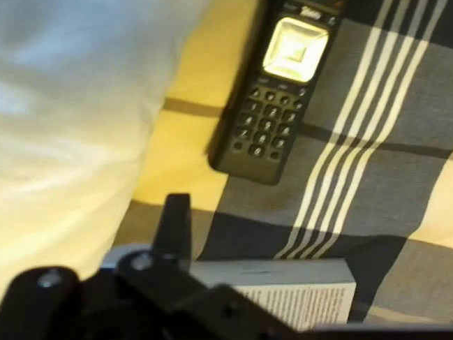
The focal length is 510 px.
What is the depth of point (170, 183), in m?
0.355
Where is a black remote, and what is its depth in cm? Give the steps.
Position in the image: (264, 114)
Endpoints: (265, 25), (328, 49)
Apparent span = sqrt((328 - 265)^2 + (49 - 25)^2) = 67 px
True span: about 4.2 cm
Depth = focal length * true span / apparent span = 510 * 4.2 / 67 = 32.0 cm
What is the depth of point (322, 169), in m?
0.365
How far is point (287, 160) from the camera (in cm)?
35.7
